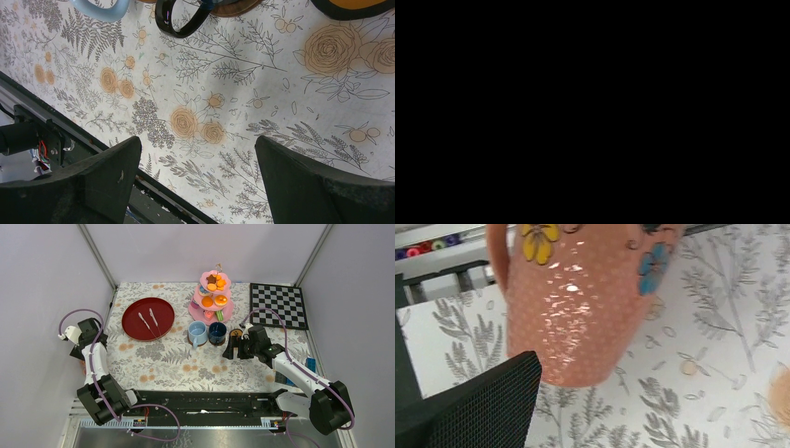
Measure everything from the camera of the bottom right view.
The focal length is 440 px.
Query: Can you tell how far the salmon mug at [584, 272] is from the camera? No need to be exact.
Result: 19 centimetres
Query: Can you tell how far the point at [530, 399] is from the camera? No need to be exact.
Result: 15 centimetres
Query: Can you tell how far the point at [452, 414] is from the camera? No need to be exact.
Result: 10 centimetres
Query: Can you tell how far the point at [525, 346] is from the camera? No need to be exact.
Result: 22 centimetres
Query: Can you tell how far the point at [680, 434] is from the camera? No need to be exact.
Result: 27 centimetres
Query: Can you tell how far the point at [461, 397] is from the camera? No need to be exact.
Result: 11 centimetres
